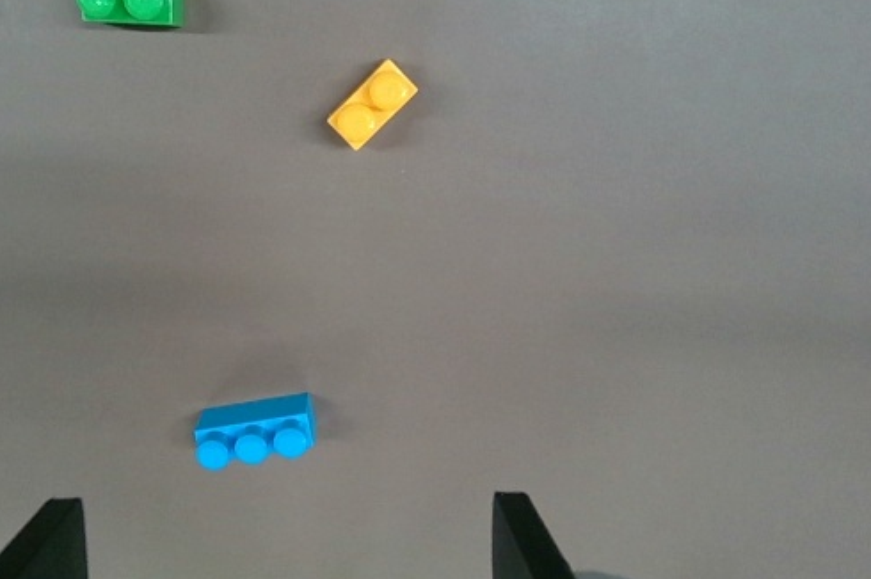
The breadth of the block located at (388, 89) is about 3.2 centimetres.
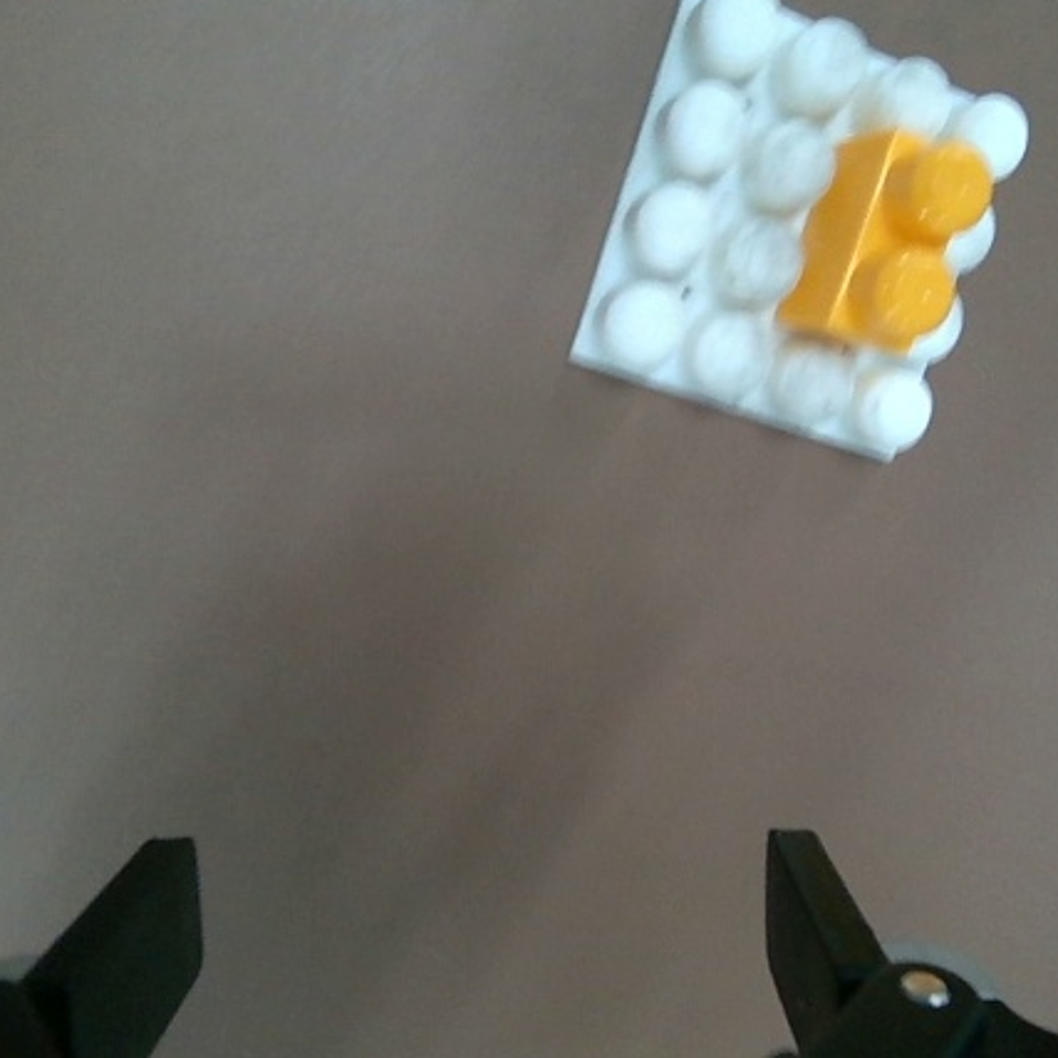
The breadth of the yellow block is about 4.6 centimetres.
